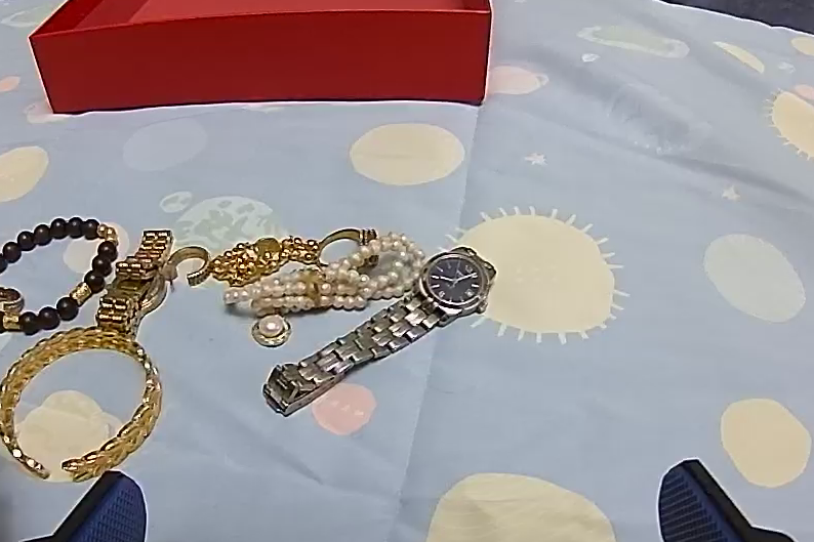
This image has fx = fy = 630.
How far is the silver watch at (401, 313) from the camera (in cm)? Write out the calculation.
Actual size ≈ 8.9 cm
Opposite edges: (264, 389), (490, 265)
Size in the image = √((490 - 264)² + (389 - 265)²) = 258 px
Depth = focal length × actual size / size in the image = 630 × 8.9 / 258 = 21.7 cm
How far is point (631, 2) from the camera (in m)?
0.40
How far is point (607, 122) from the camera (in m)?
0.30
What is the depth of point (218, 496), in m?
0.17
